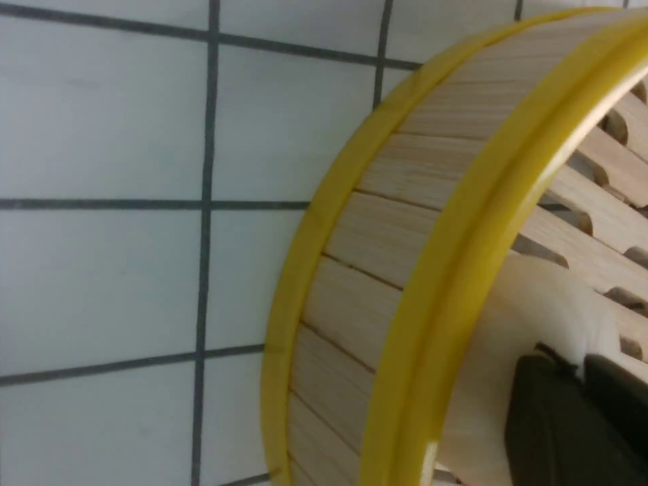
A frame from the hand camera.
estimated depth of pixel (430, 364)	11.5 centimeters
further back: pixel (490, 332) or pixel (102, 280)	pixel (102, 280)
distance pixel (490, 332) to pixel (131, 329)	8.6 centimeters
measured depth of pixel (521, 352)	11.5 centimeters
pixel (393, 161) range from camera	15.1 centimeters
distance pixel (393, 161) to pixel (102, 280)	7.5 centimeters
